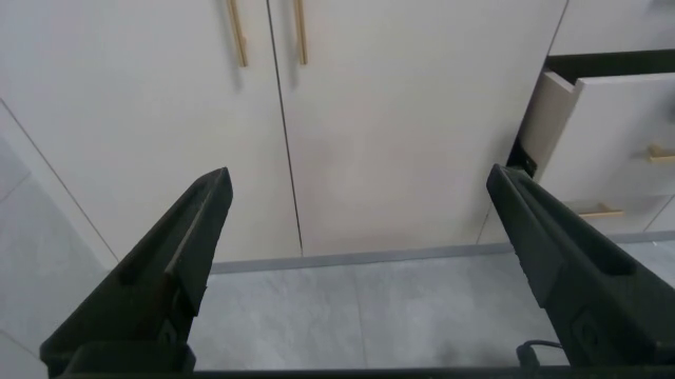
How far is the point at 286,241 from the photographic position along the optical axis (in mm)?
775

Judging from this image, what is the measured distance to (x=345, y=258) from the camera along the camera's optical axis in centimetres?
91.8

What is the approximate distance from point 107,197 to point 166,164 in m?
0.153

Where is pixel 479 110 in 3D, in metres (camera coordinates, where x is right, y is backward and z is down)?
(0.240, -0.578, -0.139)

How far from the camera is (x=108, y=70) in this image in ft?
1.567

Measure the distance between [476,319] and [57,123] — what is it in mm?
932

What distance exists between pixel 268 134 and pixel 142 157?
224 millimetres

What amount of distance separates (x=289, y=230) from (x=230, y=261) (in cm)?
17.9

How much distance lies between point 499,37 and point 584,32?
0.134m

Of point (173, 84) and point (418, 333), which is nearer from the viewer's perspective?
point (173, 84)

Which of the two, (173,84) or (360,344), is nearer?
(173,84)

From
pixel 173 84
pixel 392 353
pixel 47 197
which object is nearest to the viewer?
pixel 173 84

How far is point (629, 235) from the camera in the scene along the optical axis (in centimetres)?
90.8

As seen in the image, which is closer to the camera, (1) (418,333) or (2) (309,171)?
(2) (309,171)

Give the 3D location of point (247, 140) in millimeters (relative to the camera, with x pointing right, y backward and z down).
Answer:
(-156, -580, -87)

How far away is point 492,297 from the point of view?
856 mm

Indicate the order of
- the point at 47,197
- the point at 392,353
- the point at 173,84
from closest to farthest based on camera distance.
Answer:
1. the point at 173,84
2. the point at 47,197
3. the point at 392,353

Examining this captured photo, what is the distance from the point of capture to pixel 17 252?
1.828 ft

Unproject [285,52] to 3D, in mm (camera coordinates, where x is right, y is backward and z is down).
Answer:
(-76, -484, -199)

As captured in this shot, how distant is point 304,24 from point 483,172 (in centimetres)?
44.2

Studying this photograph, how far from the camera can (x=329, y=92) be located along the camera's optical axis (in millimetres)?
532

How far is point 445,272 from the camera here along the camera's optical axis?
0.907 m

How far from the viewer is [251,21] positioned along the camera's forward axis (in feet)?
1.484
